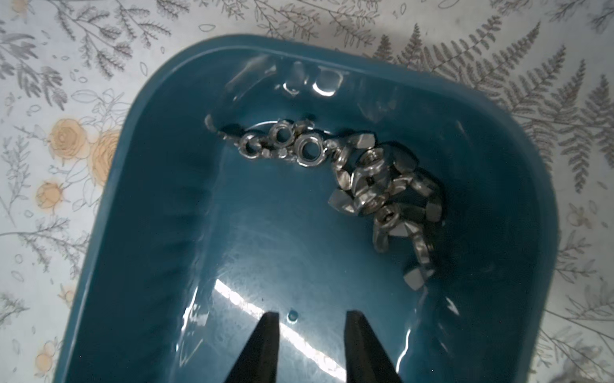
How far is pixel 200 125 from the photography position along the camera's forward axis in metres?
0.14

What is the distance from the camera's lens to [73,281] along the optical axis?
188 millimetres

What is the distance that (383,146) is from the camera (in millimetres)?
146

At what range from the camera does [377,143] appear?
0.15 metres

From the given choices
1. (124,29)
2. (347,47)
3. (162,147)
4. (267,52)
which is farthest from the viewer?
(124,29)

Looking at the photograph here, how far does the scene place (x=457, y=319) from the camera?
0.411 ft

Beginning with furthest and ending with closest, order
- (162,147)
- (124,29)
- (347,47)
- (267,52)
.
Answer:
(124,29)
(347,47)
(162,147)
(267,52)

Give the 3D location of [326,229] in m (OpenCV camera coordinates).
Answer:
(0.011, 0.020, 0.158)

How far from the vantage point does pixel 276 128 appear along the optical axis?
0.16 metres

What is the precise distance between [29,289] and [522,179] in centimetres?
29.4

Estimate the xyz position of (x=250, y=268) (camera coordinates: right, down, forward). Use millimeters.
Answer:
(-34, 43, 166)

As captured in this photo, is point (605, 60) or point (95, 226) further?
point (605, 60)

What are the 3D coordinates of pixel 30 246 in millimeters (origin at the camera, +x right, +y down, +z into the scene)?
(-194, 35, 192)

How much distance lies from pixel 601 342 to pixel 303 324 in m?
0.16

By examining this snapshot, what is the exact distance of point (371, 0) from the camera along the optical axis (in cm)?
15.6

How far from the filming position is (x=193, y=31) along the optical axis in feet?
0.57

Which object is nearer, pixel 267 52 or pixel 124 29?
pixel 267 52

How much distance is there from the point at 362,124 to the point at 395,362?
0.13 meters

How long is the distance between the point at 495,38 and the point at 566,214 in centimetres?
10.0

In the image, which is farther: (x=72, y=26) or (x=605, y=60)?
(x=72, y=26)

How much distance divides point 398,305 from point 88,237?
205 millimetres

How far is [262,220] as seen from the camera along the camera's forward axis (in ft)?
0.54

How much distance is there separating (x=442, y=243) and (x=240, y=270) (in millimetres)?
117
